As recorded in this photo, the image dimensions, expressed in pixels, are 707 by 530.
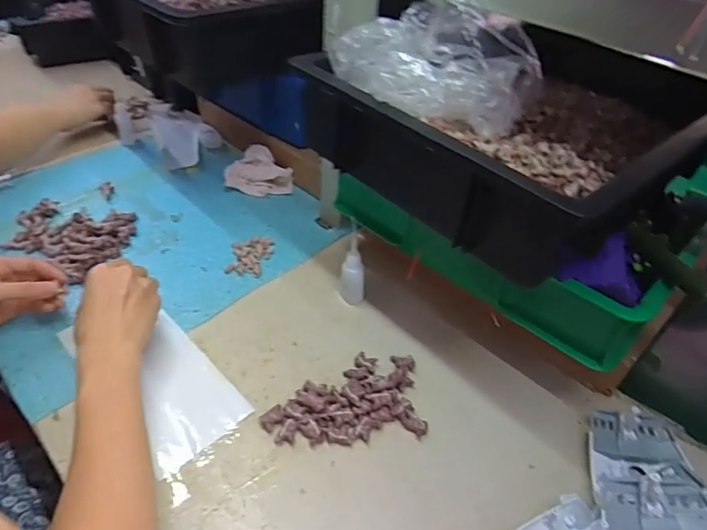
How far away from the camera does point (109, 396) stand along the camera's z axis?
374mm

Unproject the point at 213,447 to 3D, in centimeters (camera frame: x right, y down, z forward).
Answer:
(-12.3, 16.0, 43.5)

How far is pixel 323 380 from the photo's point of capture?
500mm

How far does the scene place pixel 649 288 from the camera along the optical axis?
0.435 m

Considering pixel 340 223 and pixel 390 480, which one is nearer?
pixel 390 480

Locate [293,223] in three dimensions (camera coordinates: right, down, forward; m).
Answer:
(-0.084, -0.057, 0.692)

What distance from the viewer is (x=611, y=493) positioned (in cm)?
38.7

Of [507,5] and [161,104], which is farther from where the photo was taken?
[161,104]

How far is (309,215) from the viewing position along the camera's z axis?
2.339 ft

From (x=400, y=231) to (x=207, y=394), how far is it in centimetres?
26.2

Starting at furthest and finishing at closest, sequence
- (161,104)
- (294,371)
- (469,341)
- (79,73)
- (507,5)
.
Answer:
(79,73) > (161,104) > (469,341) > (294,371) > (507,5)

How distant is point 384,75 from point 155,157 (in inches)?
19.80

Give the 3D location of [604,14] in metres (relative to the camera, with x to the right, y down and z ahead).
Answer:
(0.196, -0.195, 0.388)

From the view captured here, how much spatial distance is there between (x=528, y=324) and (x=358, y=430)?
0.191 meters

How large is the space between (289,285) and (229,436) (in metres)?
0.203

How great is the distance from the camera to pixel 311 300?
0.587 metres

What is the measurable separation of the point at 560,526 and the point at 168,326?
41.1 centimetres

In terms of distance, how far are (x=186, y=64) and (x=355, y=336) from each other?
36.5 cm

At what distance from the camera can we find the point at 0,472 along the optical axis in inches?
21.60

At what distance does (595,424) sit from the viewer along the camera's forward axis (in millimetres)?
467

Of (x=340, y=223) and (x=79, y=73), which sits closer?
(x=340, y=223)

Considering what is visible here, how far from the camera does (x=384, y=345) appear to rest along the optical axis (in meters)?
0.536

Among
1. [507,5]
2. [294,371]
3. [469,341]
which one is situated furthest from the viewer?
[469,341]
